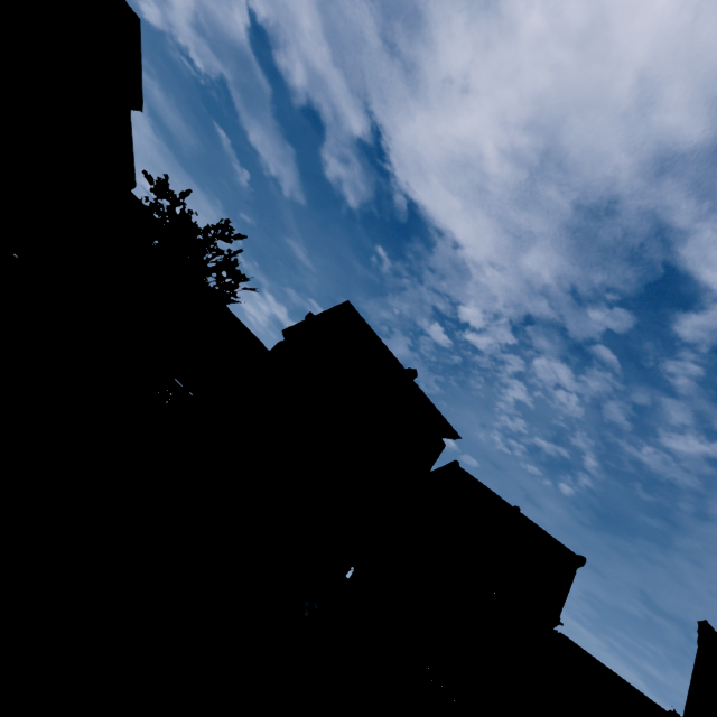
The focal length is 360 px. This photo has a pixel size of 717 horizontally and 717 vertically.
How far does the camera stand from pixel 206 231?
34.0 ft

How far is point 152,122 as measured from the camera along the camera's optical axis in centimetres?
7388

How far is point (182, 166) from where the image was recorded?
256 ft

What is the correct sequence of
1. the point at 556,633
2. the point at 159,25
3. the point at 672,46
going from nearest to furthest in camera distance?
1. the point at 556,633
2. the point at 159,25
3. the point at 672,46

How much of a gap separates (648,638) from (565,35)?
134 m

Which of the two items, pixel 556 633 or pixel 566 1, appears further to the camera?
pixel 566 1

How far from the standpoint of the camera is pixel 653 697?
74.6 meters

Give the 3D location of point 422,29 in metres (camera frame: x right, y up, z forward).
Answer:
(14.36, 73.32, 79.94)

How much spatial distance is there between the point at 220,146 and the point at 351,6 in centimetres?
4075

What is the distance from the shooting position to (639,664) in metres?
77.3

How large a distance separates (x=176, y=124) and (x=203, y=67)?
12.7 m

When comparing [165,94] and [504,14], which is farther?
[504,14]

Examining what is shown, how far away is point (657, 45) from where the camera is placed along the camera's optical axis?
7769 centimetres

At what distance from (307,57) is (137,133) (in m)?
40.1

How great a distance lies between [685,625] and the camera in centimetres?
7794

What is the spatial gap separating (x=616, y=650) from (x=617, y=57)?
5165 inches

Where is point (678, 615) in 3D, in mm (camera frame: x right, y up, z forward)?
(70371, -56568, 78875)

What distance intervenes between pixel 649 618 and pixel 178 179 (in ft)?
467

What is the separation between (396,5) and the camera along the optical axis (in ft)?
256

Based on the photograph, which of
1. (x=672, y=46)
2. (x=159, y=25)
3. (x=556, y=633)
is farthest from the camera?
(x=672, y=46)

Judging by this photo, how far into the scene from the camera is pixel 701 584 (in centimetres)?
7956

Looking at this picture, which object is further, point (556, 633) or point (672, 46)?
point (672, 46)

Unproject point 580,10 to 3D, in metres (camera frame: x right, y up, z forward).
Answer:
(48.15, 75.32, 77.62)
